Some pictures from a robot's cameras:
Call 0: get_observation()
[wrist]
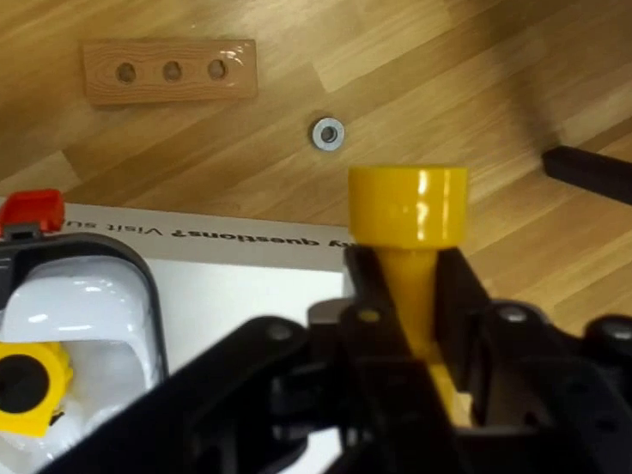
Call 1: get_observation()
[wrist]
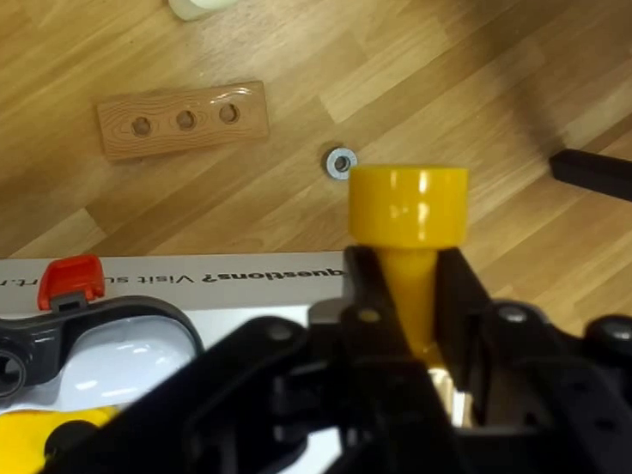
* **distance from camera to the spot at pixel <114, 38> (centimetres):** 42.6
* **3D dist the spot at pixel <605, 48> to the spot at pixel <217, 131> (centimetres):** 32.7
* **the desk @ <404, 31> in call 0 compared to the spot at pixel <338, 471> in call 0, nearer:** spot at pixel <338, 471> in call 0
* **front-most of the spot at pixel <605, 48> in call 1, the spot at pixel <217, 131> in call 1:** spot at pixel <217, 131> in call 1
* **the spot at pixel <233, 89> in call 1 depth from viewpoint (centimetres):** 44.8
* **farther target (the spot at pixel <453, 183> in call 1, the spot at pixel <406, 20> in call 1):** spot at pixel <406, 20> in call 1
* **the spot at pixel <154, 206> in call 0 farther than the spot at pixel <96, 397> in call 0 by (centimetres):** 12.1
